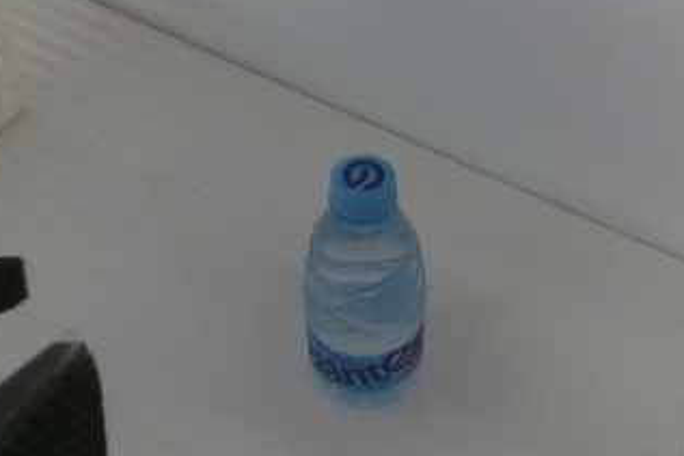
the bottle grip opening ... 5.8 cm.
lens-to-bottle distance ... 46.4 cm.
